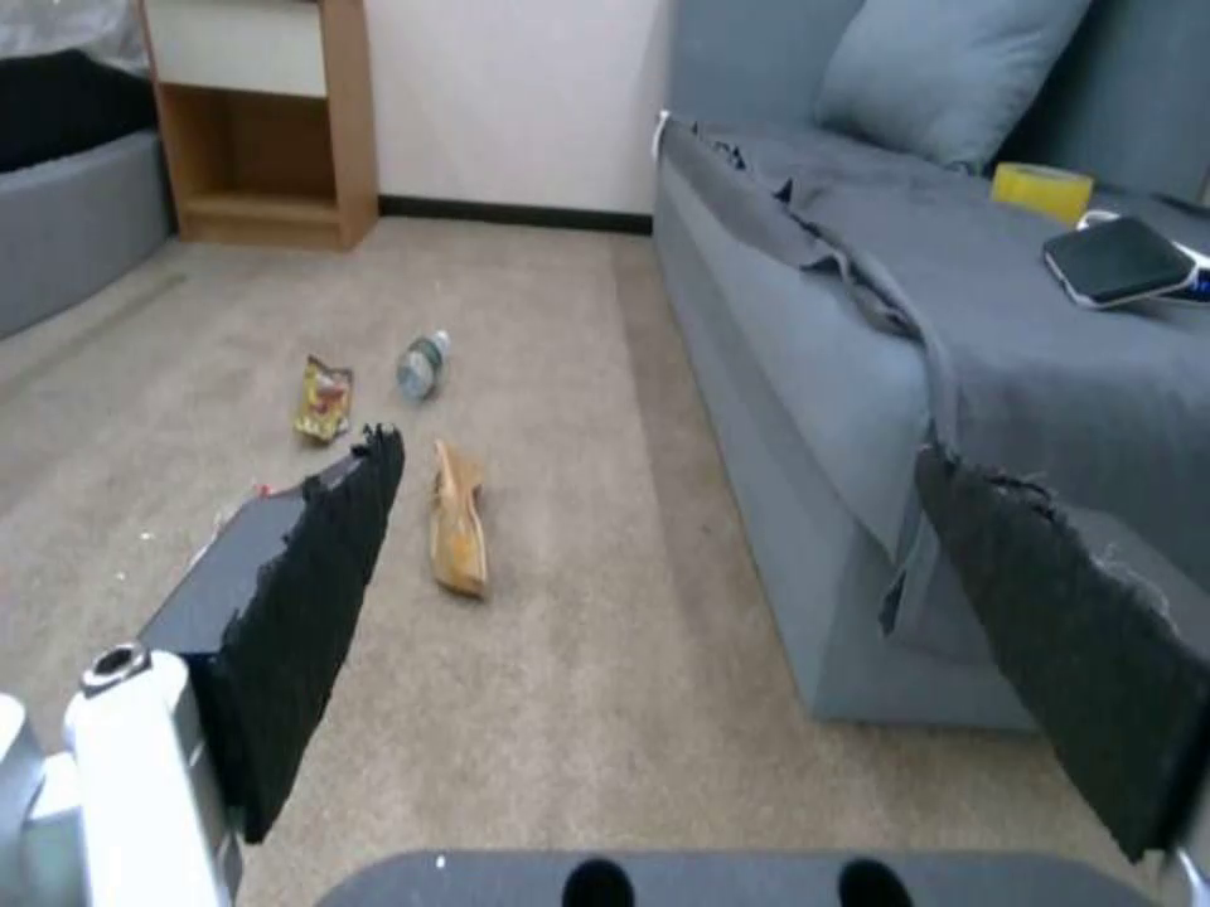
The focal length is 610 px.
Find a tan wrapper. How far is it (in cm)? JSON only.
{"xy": [459, 520], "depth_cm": 69.7}
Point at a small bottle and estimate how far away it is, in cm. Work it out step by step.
Position in the image: (425, 365)
Endpoints: (398, 357), (444, 370)
Size in pixels = √((444 - 398)² + (370 - 357)²) = 48 px
Real size ≈ 7.6 cm
Depth = focal length · real size / size in pixels = 610 · 7.6 / 48 = 96.6 cm
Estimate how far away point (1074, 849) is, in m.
0.527
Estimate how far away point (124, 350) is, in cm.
105.4
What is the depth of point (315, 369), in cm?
101.7
